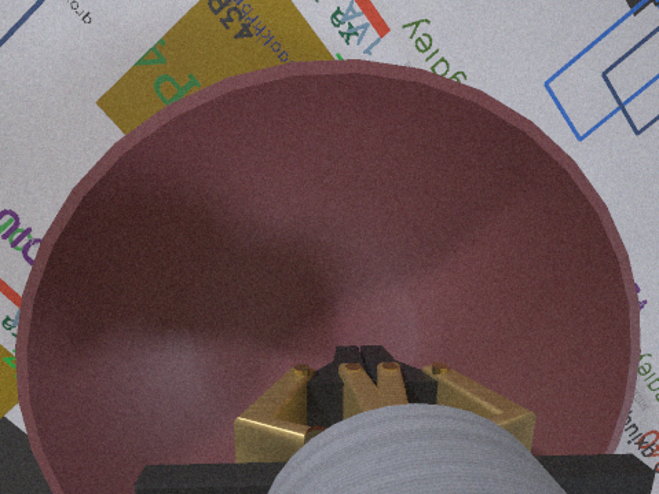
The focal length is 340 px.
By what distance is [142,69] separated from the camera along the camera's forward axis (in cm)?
12.2

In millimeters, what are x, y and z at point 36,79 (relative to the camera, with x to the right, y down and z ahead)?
(-103, -58, 119)

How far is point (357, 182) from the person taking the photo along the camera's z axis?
119 millimetres

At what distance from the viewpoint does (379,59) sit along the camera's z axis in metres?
0.128

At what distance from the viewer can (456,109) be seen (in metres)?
0.091

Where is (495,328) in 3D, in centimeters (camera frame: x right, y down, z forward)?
(6.4, 3.2, 13.0)

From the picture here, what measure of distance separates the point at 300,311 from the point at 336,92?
0.080m

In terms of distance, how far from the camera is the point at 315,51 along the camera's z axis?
0.413ft

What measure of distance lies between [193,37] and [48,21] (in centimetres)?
4.8

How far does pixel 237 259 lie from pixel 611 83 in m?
0.158

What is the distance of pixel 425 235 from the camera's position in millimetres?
128

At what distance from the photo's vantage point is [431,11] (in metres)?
0.128

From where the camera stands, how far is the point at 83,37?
119mm

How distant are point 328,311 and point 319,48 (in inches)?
3.84

